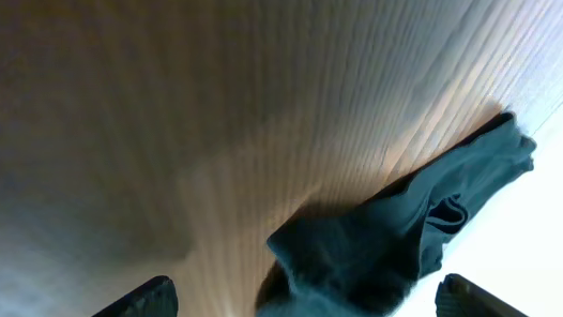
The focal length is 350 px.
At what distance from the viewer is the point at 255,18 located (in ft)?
0.217

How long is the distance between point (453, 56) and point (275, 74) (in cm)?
7.6

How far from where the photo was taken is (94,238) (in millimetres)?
83

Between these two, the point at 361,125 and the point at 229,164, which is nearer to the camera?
the point at 229,164

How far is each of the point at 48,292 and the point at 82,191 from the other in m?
0.035

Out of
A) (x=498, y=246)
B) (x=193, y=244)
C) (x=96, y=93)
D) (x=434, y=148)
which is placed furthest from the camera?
(x=498, y=246)

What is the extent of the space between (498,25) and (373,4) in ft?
0.234

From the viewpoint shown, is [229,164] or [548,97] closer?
[229,164]

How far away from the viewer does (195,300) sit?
13.8 cm

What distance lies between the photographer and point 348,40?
85mm

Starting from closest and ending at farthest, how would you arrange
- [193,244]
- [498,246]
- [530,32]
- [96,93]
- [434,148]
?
[96,93], [193,244], [530,32], [434,148], [498,246]

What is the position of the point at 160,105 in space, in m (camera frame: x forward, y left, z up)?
(0.068, 0.023, 0.010)

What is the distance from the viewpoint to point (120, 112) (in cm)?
6.4

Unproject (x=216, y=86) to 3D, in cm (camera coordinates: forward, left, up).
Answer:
(7.2, 1.3, 1.5)

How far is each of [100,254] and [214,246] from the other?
3.8 centimetres

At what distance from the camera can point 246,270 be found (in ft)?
0.481

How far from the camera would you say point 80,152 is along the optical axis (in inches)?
2.59

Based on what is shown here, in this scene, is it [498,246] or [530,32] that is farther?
[498,246]

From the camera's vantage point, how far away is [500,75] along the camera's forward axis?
0.515 feet

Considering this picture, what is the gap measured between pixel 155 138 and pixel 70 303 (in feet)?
0.189

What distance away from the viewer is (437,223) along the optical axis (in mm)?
210

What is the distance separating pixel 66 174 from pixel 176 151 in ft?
0.068

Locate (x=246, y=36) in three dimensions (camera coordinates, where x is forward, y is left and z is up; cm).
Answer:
(6.8, 0.6, 2.3)
